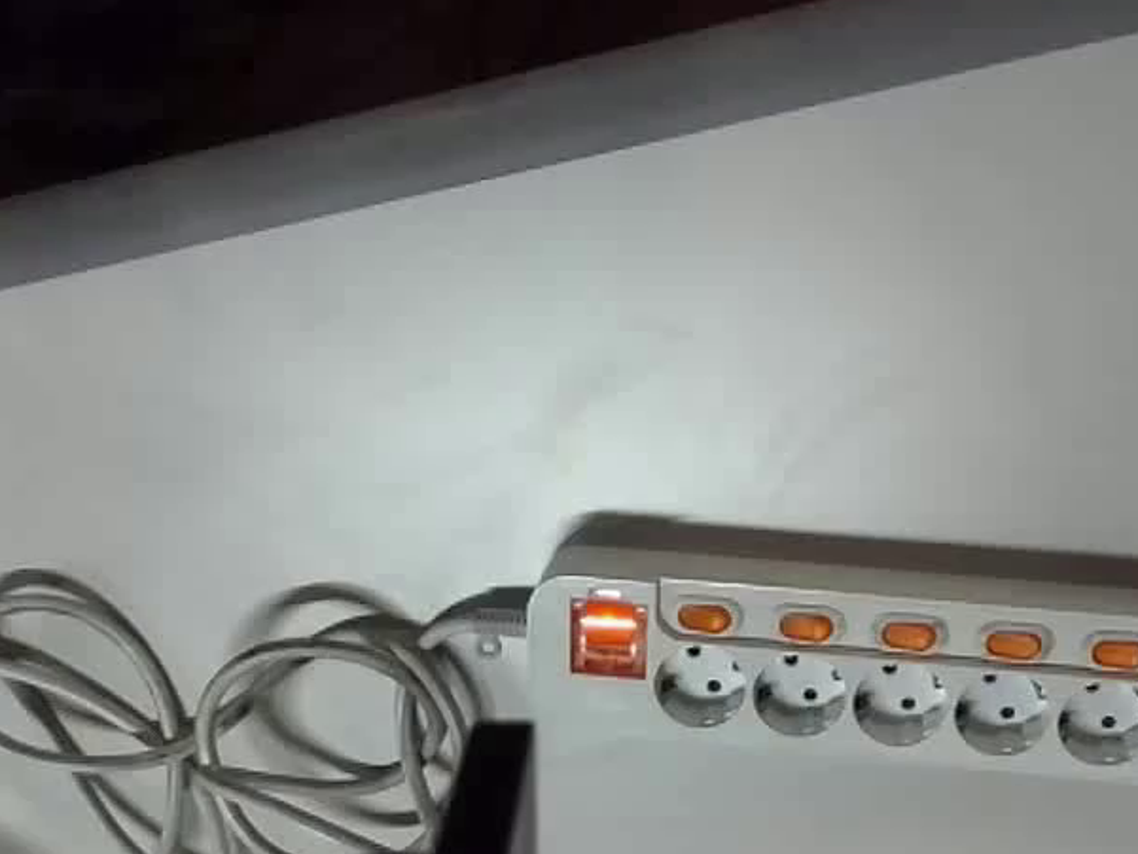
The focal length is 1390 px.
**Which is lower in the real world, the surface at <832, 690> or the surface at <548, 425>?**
surface at <548, 425>

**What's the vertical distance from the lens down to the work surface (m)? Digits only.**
0.555

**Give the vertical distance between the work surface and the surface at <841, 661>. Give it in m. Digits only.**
0.037

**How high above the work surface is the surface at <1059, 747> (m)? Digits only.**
0.035

